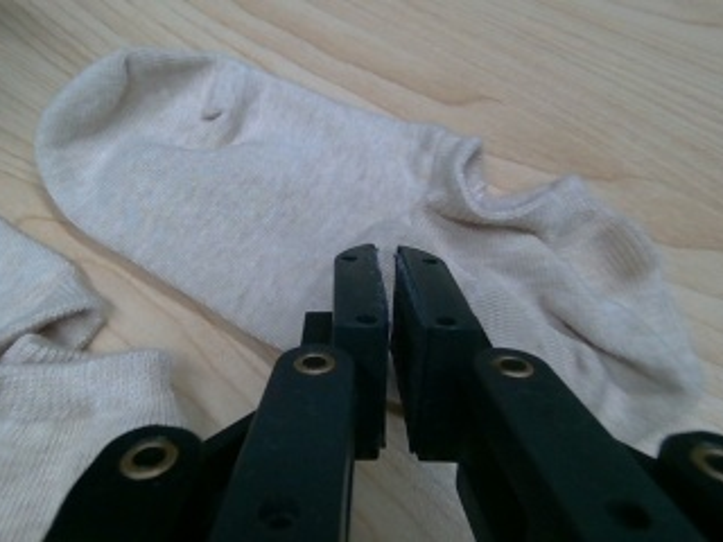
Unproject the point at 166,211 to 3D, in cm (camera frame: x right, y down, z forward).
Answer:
(-5.2, -1.6, 12.9)

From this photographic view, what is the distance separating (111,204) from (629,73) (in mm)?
178

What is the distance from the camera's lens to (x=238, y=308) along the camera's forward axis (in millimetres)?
118

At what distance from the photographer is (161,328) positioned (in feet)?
0.387

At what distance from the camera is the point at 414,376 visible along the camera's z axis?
7.7cm

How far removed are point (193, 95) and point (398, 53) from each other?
7.5 cm

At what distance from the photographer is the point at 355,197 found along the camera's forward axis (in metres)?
0.132

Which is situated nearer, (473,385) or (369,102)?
(473,385)

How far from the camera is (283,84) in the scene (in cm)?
15.4

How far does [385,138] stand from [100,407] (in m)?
0.100

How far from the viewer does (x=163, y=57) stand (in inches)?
5.63

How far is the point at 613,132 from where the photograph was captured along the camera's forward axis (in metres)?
0.162

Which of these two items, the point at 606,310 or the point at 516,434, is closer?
the point at 516,434

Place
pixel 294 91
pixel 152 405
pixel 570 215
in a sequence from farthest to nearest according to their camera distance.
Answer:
1. pixel 294 91
2. pixel 570 215
3. pixel 152 405

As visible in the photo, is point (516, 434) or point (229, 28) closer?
point (516, 434)

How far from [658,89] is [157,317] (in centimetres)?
18.0

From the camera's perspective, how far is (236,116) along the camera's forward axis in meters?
0.141

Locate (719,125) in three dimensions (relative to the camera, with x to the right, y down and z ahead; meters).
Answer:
(0.119, -0.049, 0.167)

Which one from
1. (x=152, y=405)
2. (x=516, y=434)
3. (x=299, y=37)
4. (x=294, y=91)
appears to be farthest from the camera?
(x=299, y=37)

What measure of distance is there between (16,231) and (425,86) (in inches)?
5.15

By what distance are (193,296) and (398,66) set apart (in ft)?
0.354

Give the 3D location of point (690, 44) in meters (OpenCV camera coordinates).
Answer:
(0.124, -0.086, 0.189)

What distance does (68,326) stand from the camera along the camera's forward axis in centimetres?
11.0
